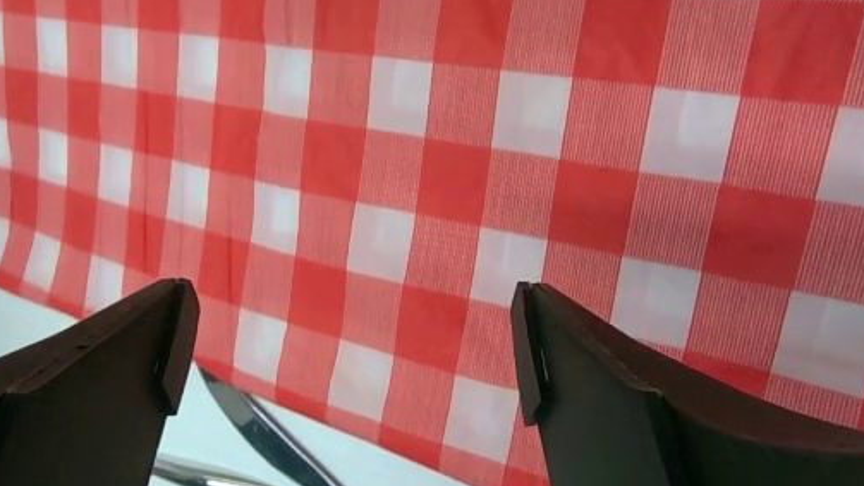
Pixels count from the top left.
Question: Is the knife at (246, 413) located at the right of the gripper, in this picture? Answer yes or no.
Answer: no

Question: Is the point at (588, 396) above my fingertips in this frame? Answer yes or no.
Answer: no

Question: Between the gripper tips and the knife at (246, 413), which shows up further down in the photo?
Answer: the knife at (246, 413)

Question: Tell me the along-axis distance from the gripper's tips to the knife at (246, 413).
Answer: approx. 2.7 in

